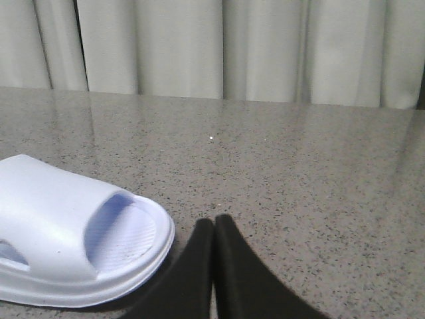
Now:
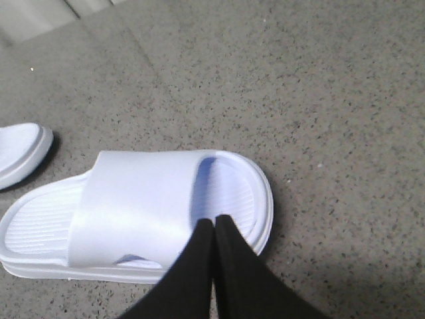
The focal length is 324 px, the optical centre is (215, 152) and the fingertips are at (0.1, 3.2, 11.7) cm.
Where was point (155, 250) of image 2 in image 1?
[35, 243]
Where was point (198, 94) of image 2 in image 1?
[135, 164]
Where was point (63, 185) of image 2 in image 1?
out of view
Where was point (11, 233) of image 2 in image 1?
out of view
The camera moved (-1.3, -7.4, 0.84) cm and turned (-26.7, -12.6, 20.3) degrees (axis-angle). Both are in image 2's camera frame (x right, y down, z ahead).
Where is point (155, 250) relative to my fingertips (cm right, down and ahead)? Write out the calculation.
In image 1: (35, 243)
Lens distortion: small
With the camera's turn undone = (35, 243) rotated by (26.7, 12.6, -20.3) degrees = (137, 128)
Disparity in y = 128 - 250 = -122 px
Pixels from centre = 128 - 152 = -24 px
Depth = (focal length * move down - pixels from centre * move ahead) / disparity = (324 * (-7.4) - (-24) * 0.84) / (-122) = (-2397.6 - (-20.16)) / (-122) = -2377.44 / (-122) = 19.5 cm
Right of the camera = (x - centre x) * depth / focal length = (155 - 215) * 19.5 / 324 = -3.6 cm
Down from the camera = (y - centre y) * depth / focal length = (250 - 152) * 19.5 / 324 = 5.9 cm
From the fingertips = (right, down, depth) - fingertips = (-3.6, 5.9, 19.5) - (0.1, 3.2, 11.7) = (-3.7, 2.7, 7.8) cm
Would the fingertips close on that exact spot? no
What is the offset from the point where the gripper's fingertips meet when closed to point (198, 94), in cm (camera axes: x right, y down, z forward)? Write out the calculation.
In image 1: (135, 164)
Lens distortion: small
With the camera's turn undone = (135, 164) rotated by (26.7, 12.6, -20.3) degrees = (186, 26)
Disparity in y = 26 - 94 = -68 px
Pixels from centre = 26 - 152 = -126 px
Depth = (focal length * move down - pixels from centre * move ahead) / disparity = (324 * (-7.4) - (-126) * 0.84) / (-68) = (-2397.6 - (-105.84)) / (-68) = -2291.76 / (-68) = 33.7 cm
Right of the camera = (x - centre x) * depth / focal length = (198 - 215) * 33.7 / 324 = -1.8 cm
Down from the camera = (y - centre y) * depth / focal length = (94 - 152) * 33.7 / 324 = -6.0 cm
From the fingertips = (right, down, depth) - fingertips = (-1.8, -6.0, 33.7) - (0.1, 3.2, 11.7) = (-1.9, -9.2, 22.0) cm
Would the fingertips close on that exact spot? no
